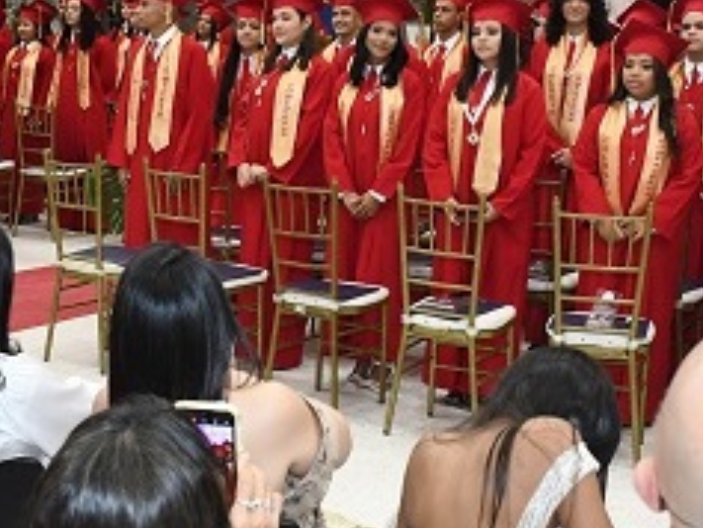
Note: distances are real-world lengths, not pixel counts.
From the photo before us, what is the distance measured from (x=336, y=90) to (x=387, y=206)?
0.60 m

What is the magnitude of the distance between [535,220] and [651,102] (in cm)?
83

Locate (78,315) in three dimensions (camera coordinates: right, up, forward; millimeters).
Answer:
(-1354, -258, 8218)

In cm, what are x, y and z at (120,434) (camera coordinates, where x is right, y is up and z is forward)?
(-23, -17, 168)

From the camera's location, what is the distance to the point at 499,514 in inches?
106

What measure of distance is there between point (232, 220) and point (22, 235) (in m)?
3.14

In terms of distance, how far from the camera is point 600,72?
25.2 ft

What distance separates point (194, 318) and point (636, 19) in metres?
4.56

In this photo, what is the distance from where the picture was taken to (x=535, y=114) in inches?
260

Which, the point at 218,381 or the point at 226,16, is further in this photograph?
the point at 226,16

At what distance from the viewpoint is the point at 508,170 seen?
21.7 feet

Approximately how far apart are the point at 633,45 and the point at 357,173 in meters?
1.25

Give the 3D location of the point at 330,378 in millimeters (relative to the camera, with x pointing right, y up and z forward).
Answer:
(-88, -473, 6921)

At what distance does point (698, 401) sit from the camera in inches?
53.8

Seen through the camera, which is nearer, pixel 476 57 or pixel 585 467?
pixel 585 467

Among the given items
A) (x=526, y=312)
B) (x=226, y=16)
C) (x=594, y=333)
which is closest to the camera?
(x=594, y=333)

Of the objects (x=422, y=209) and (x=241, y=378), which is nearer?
(x=241, y=378)

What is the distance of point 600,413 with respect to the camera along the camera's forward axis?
3.08m

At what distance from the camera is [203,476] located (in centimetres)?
166

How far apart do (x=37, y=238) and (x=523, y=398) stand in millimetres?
8243

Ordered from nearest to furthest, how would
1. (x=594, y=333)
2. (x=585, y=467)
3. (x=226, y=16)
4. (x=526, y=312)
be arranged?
(x=585, y=467) → (x=594, y=333) → (x=526, y=312) → (x=226, y=16)

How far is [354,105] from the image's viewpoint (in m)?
7.01

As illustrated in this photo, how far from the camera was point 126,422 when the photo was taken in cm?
171
